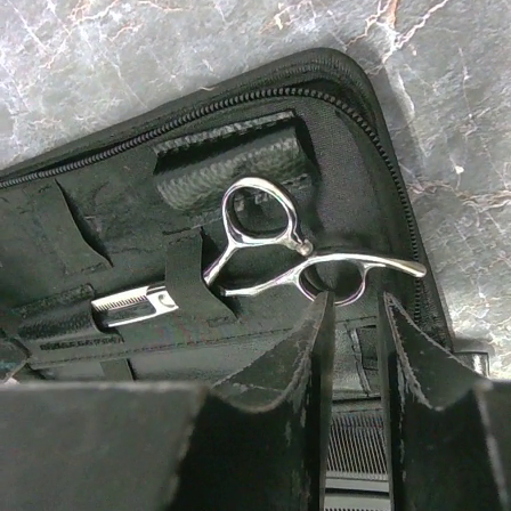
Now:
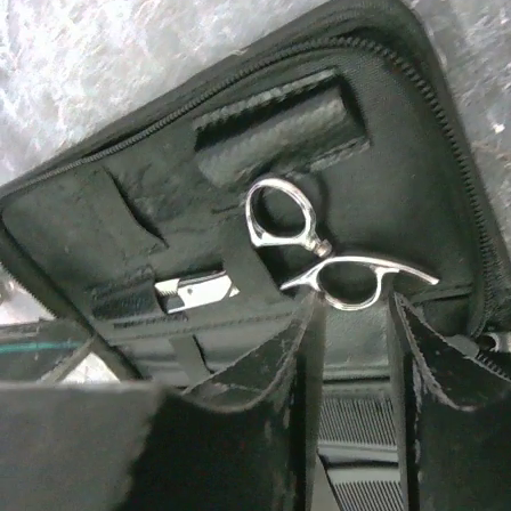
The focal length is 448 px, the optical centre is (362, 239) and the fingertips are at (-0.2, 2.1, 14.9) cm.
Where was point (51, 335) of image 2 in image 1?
out of view
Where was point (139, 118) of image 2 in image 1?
[100, 139]
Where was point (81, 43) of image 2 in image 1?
[47, 61]
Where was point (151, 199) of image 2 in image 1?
[101, 217]
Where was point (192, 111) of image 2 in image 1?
[156, 137]
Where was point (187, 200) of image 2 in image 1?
[139, 220]
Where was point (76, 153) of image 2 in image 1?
[29, 167]
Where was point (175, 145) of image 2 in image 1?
[134, 167]
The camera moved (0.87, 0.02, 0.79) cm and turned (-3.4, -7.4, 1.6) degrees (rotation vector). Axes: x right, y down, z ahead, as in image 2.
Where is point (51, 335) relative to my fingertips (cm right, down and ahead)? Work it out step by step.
In image 1: out of view, so can't triangulate
Estimated depth: about 18.9 cm
Right of the camera: about -13.3 cm
Down from the camera: about 4.1 cm
From the fingertips = (right, down, depth) - fingertips = (-13.3, 4.1, 18.9) - (-0.2, 2.1, 14.9) = (-13.1, 2.0, 4.0) cm
Would closing now pinch that exact spot? no
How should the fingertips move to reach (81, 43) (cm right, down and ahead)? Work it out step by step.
In image 1: (47, 61)
Lens distortion: small
Corrected for the turn = (47, 61) rotated by (3.4, 7.4, -1.6) degrees = (116, 53)
Shift in x = 116 - 81 = 35 px
Pixels from centre = 116 - 362 = -246 px
Depth = (focal length * move right - pixels from centre * move ahead) / shift = (448 * 0.87 - (-246) * 0.79) / 35 = (389.76 - (-194.34)) / 35 = 584.1 / 35 = 16.7 cm
Right of the camera: about -10.6 cm
Down from the camera: about -7.4 cm
From the fingertips = (right, down, depth) - fingertips = (-10.6, -7.4, 16.7) - (-0.2, 2.1, 14.9) = (-10.4, -9.5, 1.8) cm
Would closing now pinch that exact spot? no
